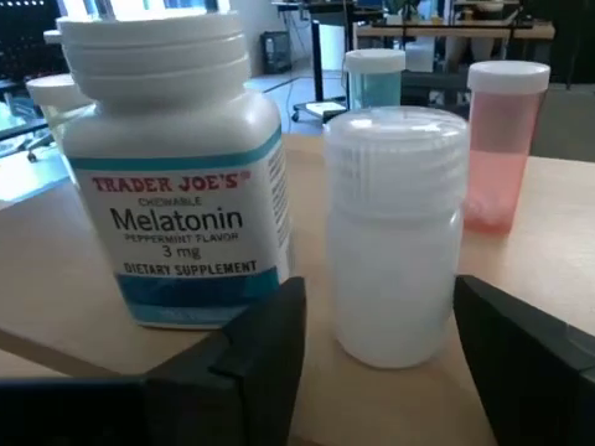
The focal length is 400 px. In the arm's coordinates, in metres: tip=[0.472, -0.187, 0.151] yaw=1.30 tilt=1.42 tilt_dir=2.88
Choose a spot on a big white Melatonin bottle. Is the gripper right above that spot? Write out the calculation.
Big white Melatonin bottle: at (169, 167)
Spot straight below the gripper: (387, 292)
Gap right in the image: about -0.048 m
Gap up in the image: about -0.001 m
Image right, in the arm's axes = (cos(yaw), sin(yaw)) = (cos(1.30), sin(1.30)) = (0.267, 0.964)
Image up, in the arm's axes = (-sin(yaw), cos(yaw)) = (-0.964, 0.267)
Move = gap right * image right + gap up * image up = -0.048 * (0.267, 0.964) + (-0.001) * (-0.964, 0.267) = (-0.012, -0.047) m
Target = tip + move = (0.472, -0.187) + (-0.012, -0.047) = (0.460, -0.234) m
Distance to move = sqrt((-0.012)^2 + (-0.047)^2) = 0.049 m
Lined up (within 0.02 m)? 0.049 >= 0.02, so no
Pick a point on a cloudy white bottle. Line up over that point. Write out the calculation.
Cloudy white bottle: at (393, 236)
Spot straight below the gripper: (387, 292)
Gap right in the image: about 0.000 m
Gap up in the image: about -0.016 m (measured in the arm's xy plane; from this camera angle, the point appears above the landing spot)
Image right, in the arm's axes = (cos(yaw), sin(yaw)) = (cos(1.30), sin(1.30)) = (0.267, 0.964)
Image up, in the arm's axes = (-sin(yaw), cos(yaw)) = (-0.964, 0.267)
Move = gap right * image right + gap up * image up = 0.000 * (0.267, 0.964) + (-0.016) * (-0.964, 0.267) = (0.015, -0.004) m
Target = tip + move = (0.472, -0.187) + (0.015, -0.004) = (0.487, -0.191) m
Distance to move = sqrt(0.015^2 + (-0.004)^2) = 0.016 m
Already lined up (within 0.02 m)? 0.016 < 0.02, so yes
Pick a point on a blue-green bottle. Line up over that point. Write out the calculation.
Blue-green bottle: at (374, 77)
Spot straight below the gripper: (387, 292)
Gap right in the image: about 0.003 m
Gap up in the image: about 0.094 m
Image right, in the arm's axes = (cos(yaw), sin(yaw)) = (cos(1.30), sin(1.30)) = (0.267, 0.964)
Image up, in the arm's axes = (-sin(yaw), cos(yaw)) = (-0.964, 0.267)
Move = gap right * image right + gap up * image up = 0.003 * (0.267, 0.964) + 0.094 * (-0.964, 0.267) = (-0.090, 0.028) m
Target = tip + move = (0.472, -0.187) + (-0.090, 0.028) = (0.382, -0.159) m
Distance to move = sqrt((-0.090)^2 + 0.028^2) = 0.094 m
Already lined up (within 0.02 m)? 0.094 >= 0.02, so no
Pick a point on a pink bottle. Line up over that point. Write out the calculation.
Pink bottle: at (502, 148)
Spot straight below the gripper: (387, 292)
Gap right in the image: about 0.047 m
Gap up in the image: about 0.056 m
Image right, in the arm's axes = (cos(yaw), sin(yaw)) = (cos(1.30), sin(1.30)) = (0.267, 0.964)
Image up, in the arm's axes = (-sin(yaw), cos(yaw)) = (-0.964, 0.267)
Move = gap right * image right + gap up * image up = 0.047 * (0.267, 0.964) + 0.056 * (-0.964, 0.267) = (-0.041, 0.060) m
Target = tip + move = (0.472, -0.187) + (-0.041, 0.060) = (0.431, -0.127) m
Distance to move = sqrt((-0.041)^2 + 0.060^2) = 0.073 m
Already lined up (within 0.02 m)? 0.073 >= 0.02, so no
